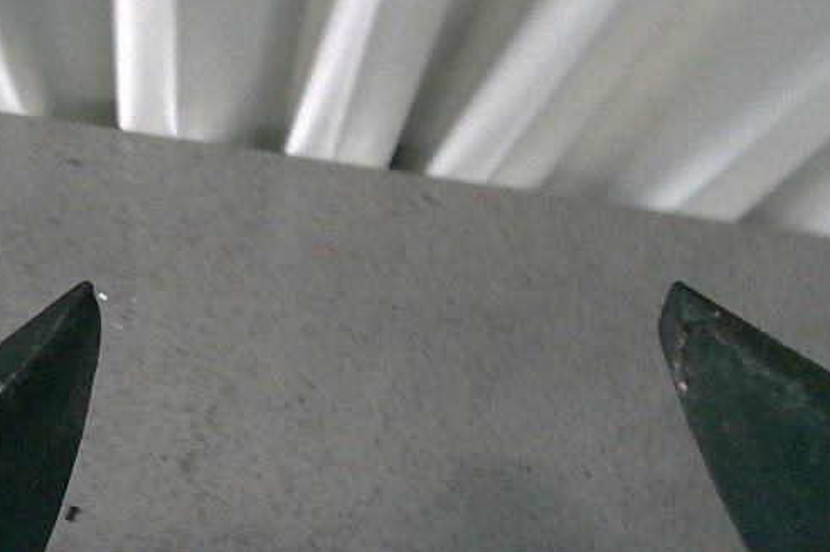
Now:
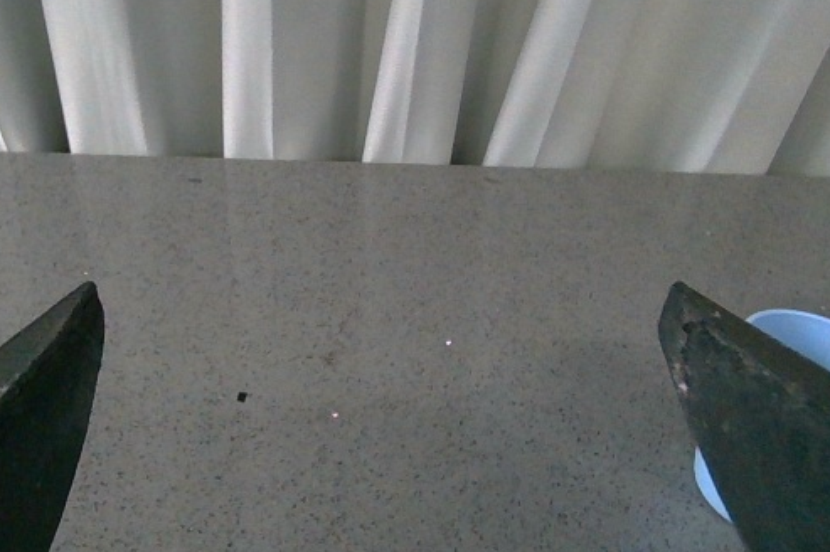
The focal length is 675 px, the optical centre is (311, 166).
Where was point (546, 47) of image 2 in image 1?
[523, 73]
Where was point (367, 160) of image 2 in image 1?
[291, 152]
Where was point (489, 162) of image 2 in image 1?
[434, 171]
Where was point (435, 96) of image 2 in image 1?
[378, 102]
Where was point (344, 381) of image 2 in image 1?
[198, 498]
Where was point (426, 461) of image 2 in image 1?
out of view
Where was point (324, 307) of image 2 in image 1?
[195, 381]
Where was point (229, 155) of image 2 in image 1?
[124, 126]
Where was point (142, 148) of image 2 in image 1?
[16, 106]
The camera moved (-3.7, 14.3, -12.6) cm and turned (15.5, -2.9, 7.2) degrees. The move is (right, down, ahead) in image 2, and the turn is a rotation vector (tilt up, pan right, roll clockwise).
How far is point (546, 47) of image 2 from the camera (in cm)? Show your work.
Match in image 1: (523, 73)
Lens distortion: small
With the camera's turn undone = (523, 73) rotated by (-15.5, 2.9, -7.2) degrees = (558, 228)
Shift in y = 228 − 47 = 181 px
Pixels from centre = 228 − 166 = 62 px
Depth = (focal length × move down − pixels from centre × move ahead) ÷ shift = (675 × 14.3 − 62 × (-12.6)) ÷ 181 = (9652.5 − (-781.2)) ÷ 181 = 10433.7 ÷ 181 = 57.6 cm
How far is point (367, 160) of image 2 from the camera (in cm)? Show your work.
Match in image 1: (291, 152)
Lens distortion: small
With the camera's turn undone = (291, 152) rotated by (-15.5, 2.9, -7.2) degrees = (335, 338)
Shift in y = 338 − 160 = 178 px
Pixels from centre = 338 − 166 = 172 px
Depth = (focal length × move down − pixels from centre × move ahead) ÷ shift = (675 × 14.3 − 172 × (-12.6)) ÷ 178 = (9652.5 − (-2167.2)) ÷ 178 = 11819.7 ÷ 178 = 66.4 cm
